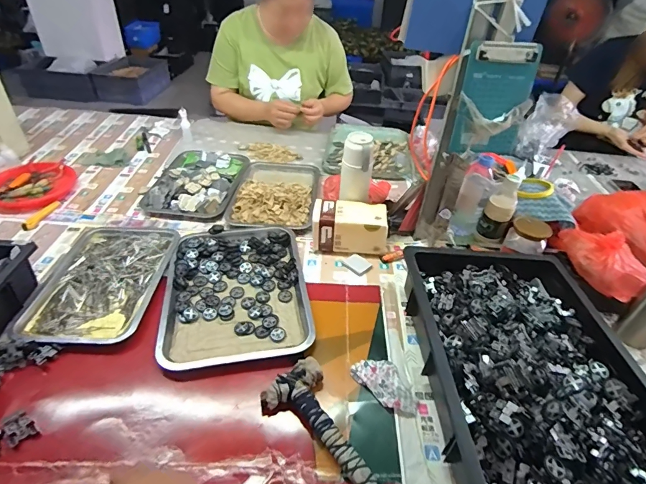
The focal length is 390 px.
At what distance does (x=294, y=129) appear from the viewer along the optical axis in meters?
1.39

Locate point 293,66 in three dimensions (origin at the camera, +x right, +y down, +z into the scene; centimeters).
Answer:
(-9.9, -58.9, 130.9)

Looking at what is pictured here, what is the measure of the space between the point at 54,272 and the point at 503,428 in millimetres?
838

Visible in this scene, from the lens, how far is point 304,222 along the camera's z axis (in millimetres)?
930

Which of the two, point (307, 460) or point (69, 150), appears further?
point (69, 150)

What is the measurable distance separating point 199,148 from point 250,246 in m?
0.51

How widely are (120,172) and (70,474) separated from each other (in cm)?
81.9

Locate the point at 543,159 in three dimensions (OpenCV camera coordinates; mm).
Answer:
(675, -253, 1195)

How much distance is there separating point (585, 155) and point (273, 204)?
109.6 cm

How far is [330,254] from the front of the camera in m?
0.85

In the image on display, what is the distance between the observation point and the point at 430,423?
56.7 cm

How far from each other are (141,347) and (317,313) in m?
0.30

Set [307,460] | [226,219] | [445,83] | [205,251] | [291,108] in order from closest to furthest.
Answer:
1. [307,460]
2. [445,83]
3. [205,251]
4. [226,219]
5. [291,108]

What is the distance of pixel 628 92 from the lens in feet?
4.23

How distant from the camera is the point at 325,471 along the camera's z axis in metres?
0.52

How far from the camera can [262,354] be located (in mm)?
644

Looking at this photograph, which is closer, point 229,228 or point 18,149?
point 229,228

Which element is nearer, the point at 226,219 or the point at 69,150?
the point at 226,219

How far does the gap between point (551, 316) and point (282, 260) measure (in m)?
0.50

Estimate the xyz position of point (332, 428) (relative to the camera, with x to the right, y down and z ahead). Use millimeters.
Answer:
(12, 257, 536)

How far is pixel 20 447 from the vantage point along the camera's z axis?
1.722 feet

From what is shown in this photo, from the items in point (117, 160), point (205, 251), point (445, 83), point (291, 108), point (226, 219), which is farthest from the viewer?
point (291, 108)

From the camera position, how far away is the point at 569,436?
497mm
